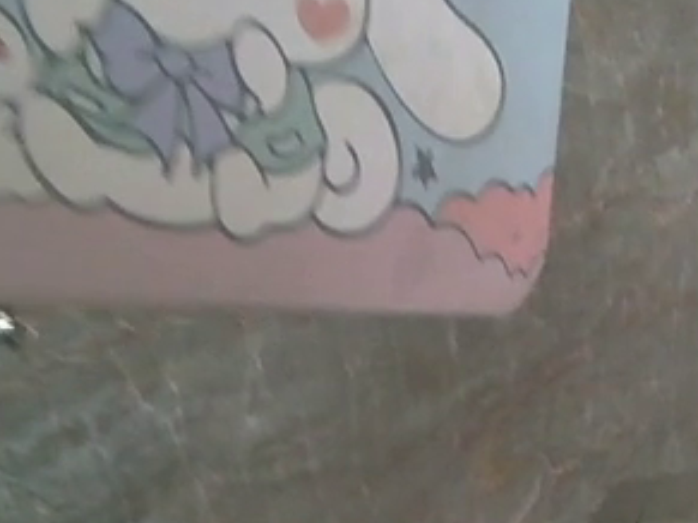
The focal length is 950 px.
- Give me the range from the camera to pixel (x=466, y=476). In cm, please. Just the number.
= 29
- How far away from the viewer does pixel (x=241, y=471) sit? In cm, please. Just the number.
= 22
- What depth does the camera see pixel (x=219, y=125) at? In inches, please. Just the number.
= 5
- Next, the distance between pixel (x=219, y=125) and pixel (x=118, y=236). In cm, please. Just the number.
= 2
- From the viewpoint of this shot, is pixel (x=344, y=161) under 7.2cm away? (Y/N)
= N
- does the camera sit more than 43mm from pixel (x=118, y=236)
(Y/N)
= Y
